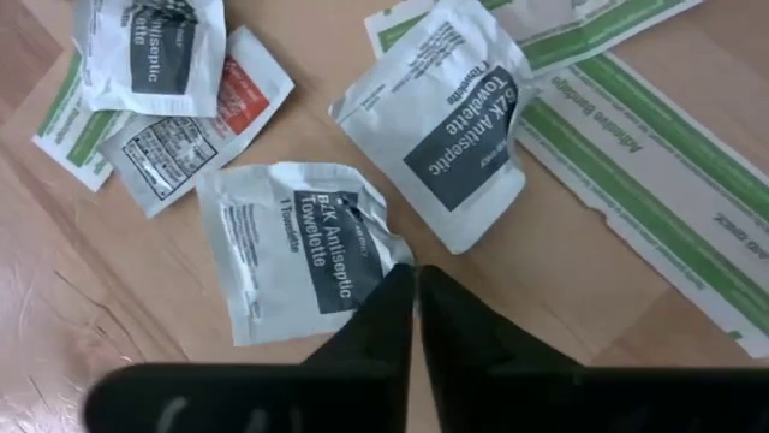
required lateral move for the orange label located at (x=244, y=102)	left
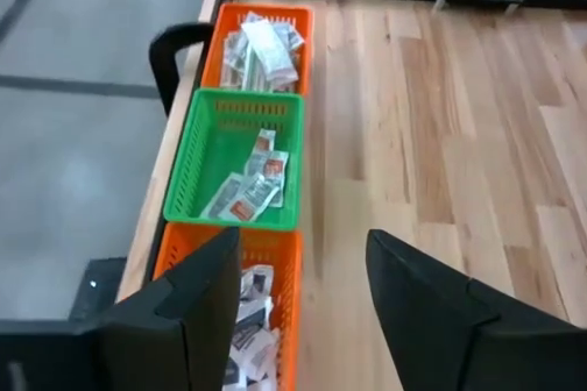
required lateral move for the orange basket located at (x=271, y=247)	left
